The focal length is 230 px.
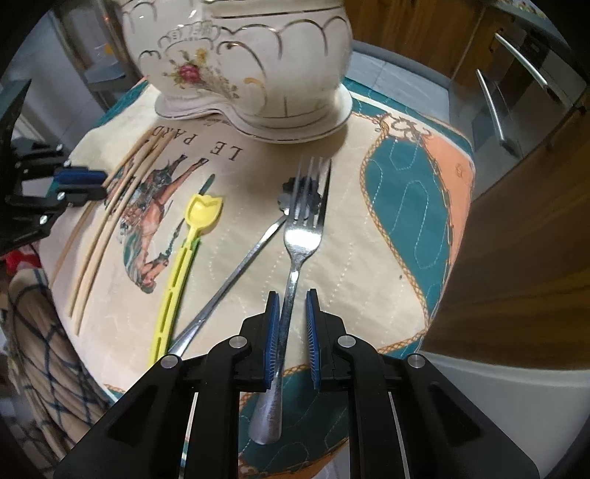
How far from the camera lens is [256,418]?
0.10 m

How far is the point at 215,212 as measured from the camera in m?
0.14

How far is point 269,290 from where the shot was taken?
12.9cm

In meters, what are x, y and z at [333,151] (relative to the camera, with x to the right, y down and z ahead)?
(0.029, -0.069, 0.159)

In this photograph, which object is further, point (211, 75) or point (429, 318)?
point (429, 318)

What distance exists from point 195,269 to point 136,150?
145 mm

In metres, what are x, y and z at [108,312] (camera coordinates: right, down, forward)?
(-0.140, 0.052, 0.122)

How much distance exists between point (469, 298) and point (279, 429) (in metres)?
0.47

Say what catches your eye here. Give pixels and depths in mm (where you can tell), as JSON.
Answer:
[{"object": "plaid cloth", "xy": [33, 331]}, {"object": "yellow plastic spoon", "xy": [184, 254], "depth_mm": 131}, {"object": "thin steel spoon", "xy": [236, 272], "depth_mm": 133}, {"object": "steel fork", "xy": [302, 228], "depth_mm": 140}]

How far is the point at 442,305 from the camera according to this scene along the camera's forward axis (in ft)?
1.56

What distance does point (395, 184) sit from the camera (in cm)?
14.9

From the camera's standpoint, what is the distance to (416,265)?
131 mm

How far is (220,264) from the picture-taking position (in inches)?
5.30

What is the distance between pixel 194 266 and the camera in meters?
0.13

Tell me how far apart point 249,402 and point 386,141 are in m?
0.21

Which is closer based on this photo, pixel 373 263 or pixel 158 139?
pixel 373 263

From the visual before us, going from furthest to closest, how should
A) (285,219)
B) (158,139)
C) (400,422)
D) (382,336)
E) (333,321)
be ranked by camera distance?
(158,139), (285,219), (382,336), (333,321), (400,422)

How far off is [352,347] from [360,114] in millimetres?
183
